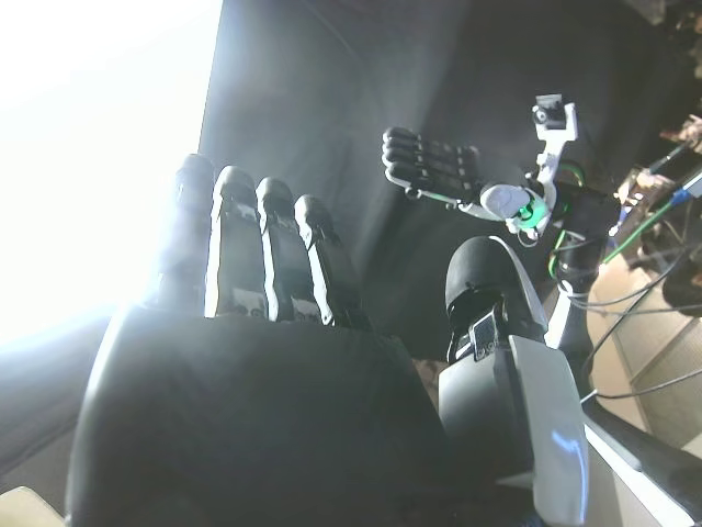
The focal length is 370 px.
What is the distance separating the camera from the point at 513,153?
3.136 ft

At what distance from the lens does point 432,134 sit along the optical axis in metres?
0.927

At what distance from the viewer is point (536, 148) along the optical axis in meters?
0.950
